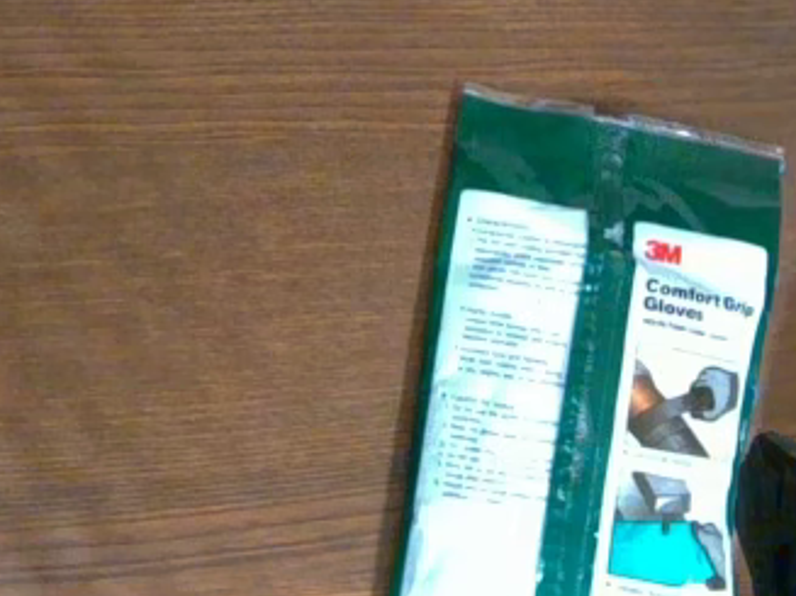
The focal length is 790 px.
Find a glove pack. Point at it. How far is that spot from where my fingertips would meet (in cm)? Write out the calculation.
Where the fingertips would meet: pixel (345, 485), depth ≈ 9.5 cm
Glove pack: pixel (595, 402), depth ≈ 30.3 cm
Ahead = object depth - fingertip depth = 30.3 - 9.5 = 20.8 cm
Right of the fingertips ≈ 9.4 cm
Down from the fingertips ≈ 4.2 cm
Straight-line distance = sqrt(ahead^2 + right^2 + down^2) = sqrt(20.8^2 + 9.4^2 + 4.2^2) = 23.2 cm
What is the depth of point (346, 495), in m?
0.306
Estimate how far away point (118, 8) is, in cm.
32.5
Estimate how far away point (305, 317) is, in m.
0.314
